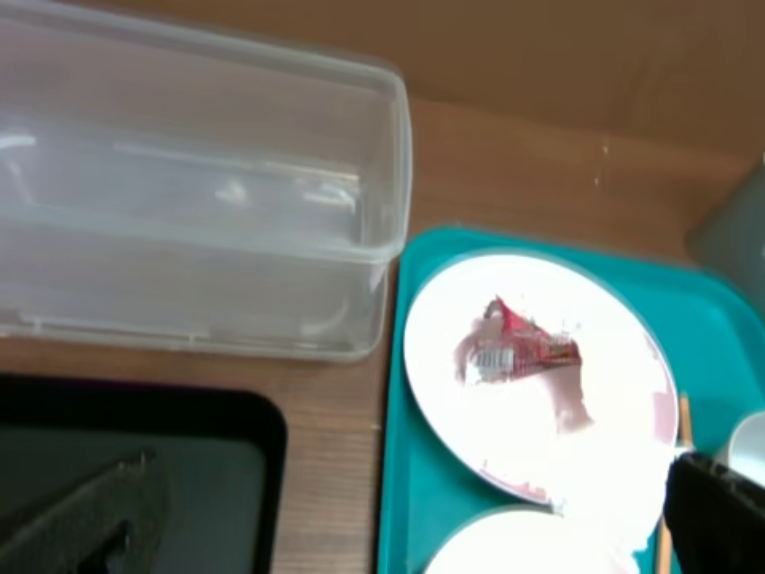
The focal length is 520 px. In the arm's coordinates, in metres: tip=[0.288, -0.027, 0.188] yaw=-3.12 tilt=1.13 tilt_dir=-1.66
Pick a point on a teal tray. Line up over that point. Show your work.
Teal tray: pixel (729, 369)
Going straight down, the gripper lands: below the picture
Offset right in the picture ~ 0.292 m
Offset up in the picture ~ 0.167 m
Picture right, in the arm's axes = (cos(yaw), sin(yaw)) = (cos(-3.12), sin(-3.12)) = (-1.000, -0.022)
Picture up, in the arm's axes = (-sin(yaw), cos(yaw)) = (0.022, -1.000)
Move = offset right * picture right + offset up * picture up = 0.292 * (-1.000, -0.022) + 0.167 * (0.022, -1.000) = (-0.288, -0.173) m
Goal = tip + move = (0.288, -0.027) + (-0.288, -0.173) = (0.000, -0.200) m
Length of the move = sqrt((-0.288)**2 + (-0.173)**2) = 0.336 m
Lined up before moving (within 0.02 m)? 0.336 >= 0.02, so no
